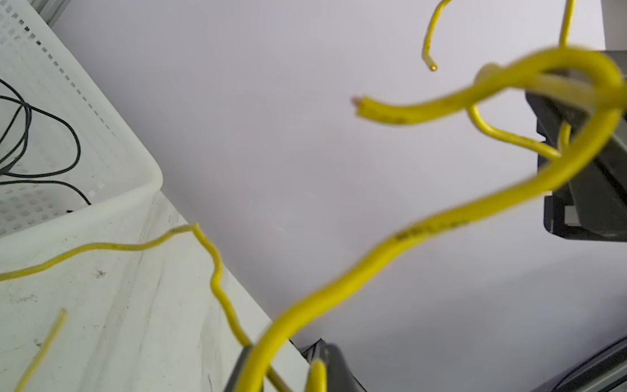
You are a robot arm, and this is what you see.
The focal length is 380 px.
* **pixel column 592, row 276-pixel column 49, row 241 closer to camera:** pixel column 49, row 241
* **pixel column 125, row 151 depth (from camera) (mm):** 419
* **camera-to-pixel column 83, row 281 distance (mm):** 393
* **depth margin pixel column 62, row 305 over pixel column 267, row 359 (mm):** 271
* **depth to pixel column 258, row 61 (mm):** 595
